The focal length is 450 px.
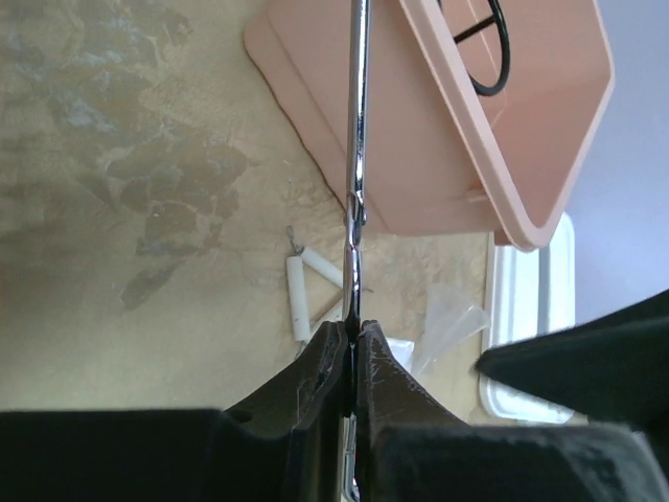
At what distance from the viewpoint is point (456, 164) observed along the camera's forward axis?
0.770 feet

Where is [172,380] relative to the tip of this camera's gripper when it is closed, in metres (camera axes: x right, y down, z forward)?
(-0.093, 0.043, 0.101)

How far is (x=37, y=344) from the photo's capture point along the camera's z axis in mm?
212

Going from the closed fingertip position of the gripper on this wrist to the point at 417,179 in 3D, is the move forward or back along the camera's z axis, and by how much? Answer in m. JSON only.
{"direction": "forward", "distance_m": 0.114}

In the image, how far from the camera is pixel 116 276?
23.6 cm

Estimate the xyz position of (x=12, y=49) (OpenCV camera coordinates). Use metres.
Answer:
(-0.145, -0.091, 0.218)

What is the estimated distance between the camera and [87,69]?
0.779 feet

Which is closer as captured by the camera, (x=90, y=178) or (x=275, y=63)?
(x=90, y=178)

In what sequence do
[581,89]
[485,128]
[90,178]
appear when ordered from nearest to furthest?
[485,128] < [90,178] < [581,89]

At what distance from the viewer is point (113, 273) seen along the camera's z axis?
0.236 metres

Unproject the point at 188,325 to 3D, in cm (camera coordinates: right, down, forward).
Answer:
(-8.0, 4.2, 25.8)

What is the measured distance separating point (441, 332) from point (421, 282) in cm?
5.0

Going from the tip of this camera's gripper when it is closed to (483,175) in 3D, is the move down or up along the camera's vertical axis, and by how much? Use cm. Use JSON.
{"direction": "up", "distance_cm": 6.5}

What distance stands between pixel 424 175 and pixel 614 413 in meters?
0.152

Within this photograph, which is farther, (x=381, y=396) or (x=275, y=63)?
(x=275, y=63)

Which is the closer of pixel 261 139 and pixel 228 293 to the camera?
pixel 228 293

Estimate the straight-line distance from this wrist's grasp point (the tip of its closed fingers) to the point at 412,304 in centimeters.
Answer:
25.2

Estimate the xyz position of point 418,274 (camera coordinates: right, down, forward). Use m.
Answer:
(0.077, 0.021, 0.402)

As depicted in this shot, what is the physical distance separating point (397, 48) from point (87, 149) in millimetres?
160

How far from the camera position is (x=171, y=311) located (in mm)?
253

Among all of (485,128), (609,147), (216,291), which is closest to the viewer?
(485,128)

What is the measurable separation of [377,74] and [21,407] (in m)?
0.226

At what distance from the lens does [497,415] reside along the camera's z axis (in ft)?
1.472

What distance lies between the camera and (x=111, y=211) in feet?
0.782

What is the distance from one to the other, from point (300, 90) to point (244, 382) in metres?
0.183

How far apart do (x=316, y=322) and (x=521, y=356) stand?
178 mm

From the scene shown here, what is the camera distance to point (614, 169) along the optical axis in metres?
0.575
